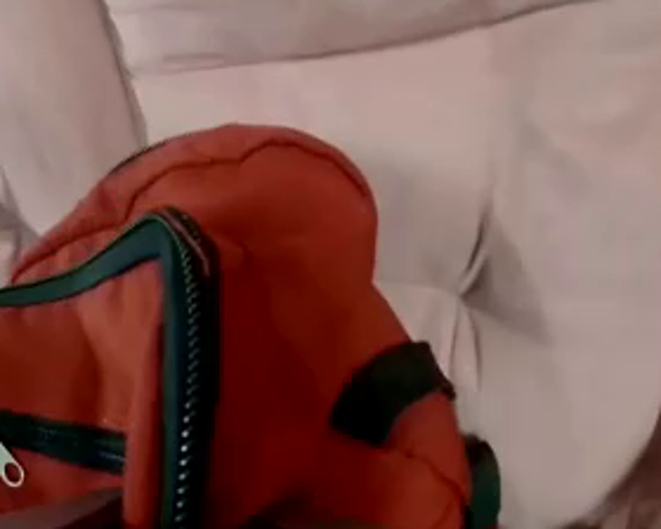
I need to know: is the pink seat located at (470, 79) over 4.4 inches from the camera? Return a boolean.
Answer: true
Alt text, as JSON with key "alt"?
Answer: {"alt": "Red bag with dark zip trim on a pale pinkish cushioned seat"}
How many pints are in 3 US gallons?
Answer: 24 US pints
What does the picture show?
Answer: A red bag with dark zippers and black straps rests on a pale, pinkish padded seat.
What depth would a depth sensor at the camera report for the spot at (461, 109)? Roughly is fine. Spell it out.
Answer: seven inches
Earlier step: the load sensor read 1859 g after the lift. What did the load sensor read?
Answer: The load sensor read 1859 g after the lift.
